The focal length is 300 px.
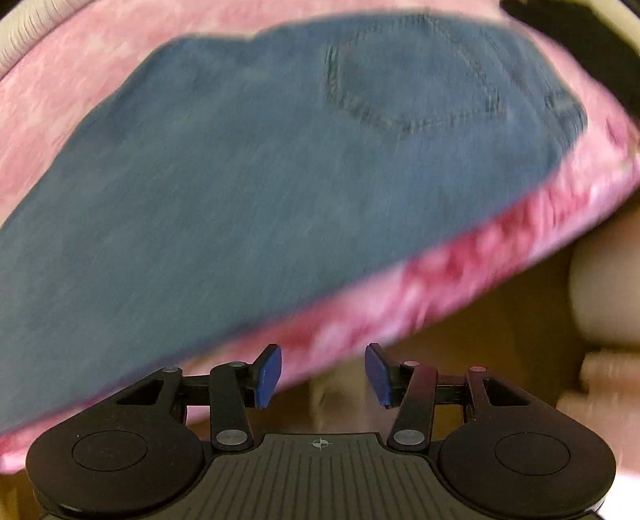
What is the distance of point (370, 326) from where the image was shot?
0.187 m

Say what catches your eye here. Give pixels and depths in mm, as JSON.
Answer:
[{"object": "jeans", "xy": [248, 168], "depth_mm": 186}, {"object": "pink blanket", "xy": [422, 297], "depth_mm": 191}]

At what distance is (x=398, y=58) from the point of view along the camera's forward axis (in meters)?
0.193

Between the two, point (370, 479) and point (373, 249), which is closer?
point (370, 479)

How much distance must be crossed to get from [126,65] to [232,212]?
0.939 ft

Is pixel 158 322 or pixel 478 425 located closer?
pixel 478 425

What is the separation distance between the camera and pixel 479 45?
0.189 metres

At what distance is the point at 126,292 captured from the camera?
0.557ft

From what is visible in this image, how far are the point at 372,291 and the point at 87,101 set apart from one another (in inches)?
14.60

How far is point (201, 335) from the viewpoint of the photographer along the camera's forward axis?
165 mm

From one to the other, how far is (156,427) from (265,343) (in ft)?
0.408

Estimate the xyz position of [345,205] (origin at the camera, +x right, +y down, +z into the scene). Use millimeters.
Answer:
(15, -33, 180)

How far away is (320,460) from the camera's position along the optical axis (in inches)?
1.98

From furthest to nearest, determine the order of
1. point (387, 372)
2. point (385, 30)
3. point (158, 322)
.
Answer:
point (385, 30)
point (158, 322)
point (387, 372)

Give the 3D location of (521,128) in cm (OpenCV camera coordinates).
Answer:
(15.9, -10.7, 18.5)

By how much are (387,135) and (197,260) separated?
0.146 m

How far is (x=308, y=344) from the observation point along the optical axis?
0.596ft

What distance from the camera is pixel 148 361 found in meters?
0.160
